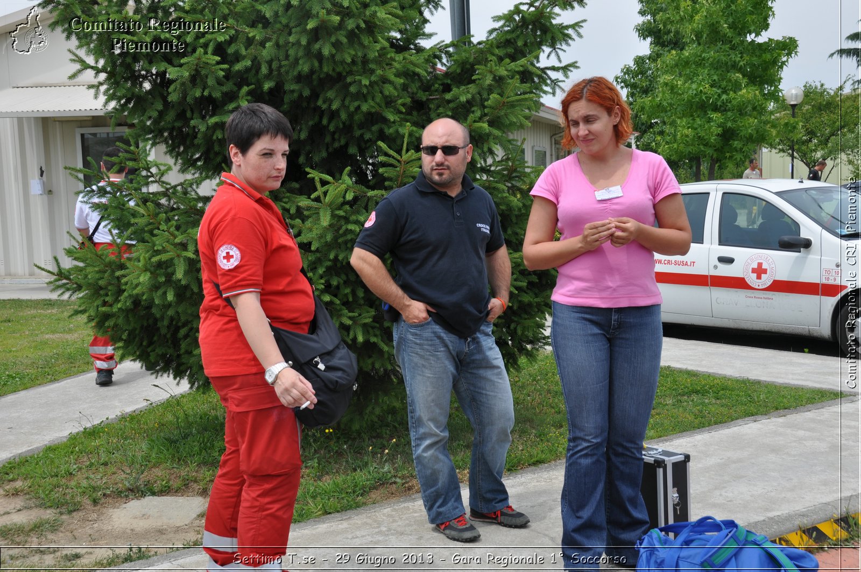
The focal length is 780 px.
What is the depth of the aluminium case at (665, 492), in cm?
360.4
